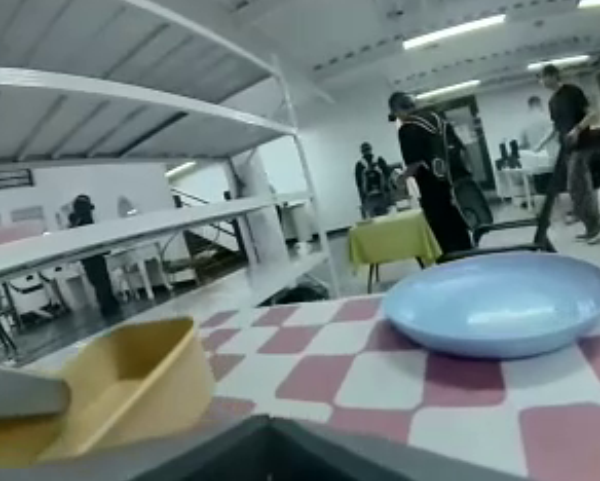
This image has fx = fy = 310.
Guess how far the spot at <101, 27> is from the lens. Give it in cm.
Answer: 98.8 cm.
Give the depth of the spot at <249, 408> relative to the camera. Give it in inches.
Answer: 10.3 in.
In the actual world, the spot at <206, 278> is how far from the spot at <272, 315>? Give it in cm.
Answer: 382.6 cm.
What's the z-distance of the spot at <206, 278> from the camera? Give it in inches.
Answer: 162.1 in.
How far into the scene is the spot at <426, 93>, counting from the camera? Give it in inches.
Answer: 196.5 in.
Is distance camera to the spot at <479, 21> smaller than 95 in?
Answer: No.
